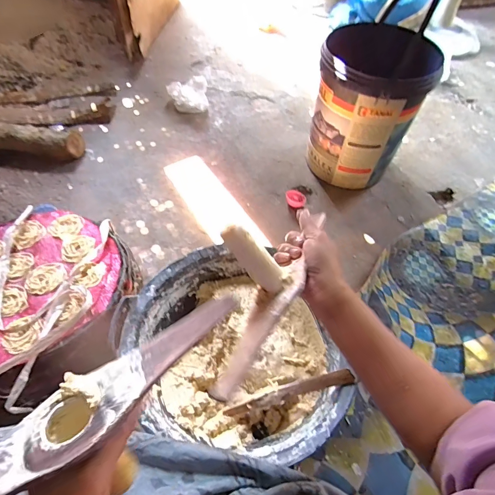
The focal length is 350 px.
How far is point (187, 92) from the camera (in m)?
1.244
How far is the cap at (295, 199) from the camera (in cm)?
106.6
